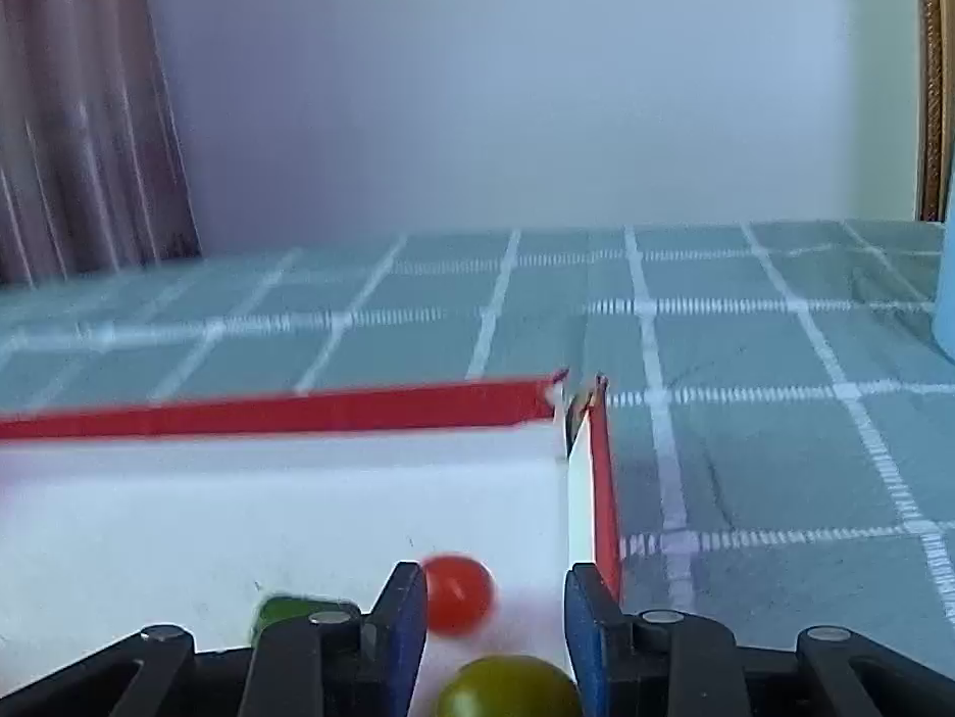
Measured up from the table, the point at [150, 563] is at 0.0cm.
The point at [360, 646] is 9.4cm above the table.
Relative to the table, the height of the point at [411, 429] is 1.9cm.
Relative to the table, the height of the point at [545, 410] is 2.5cm.
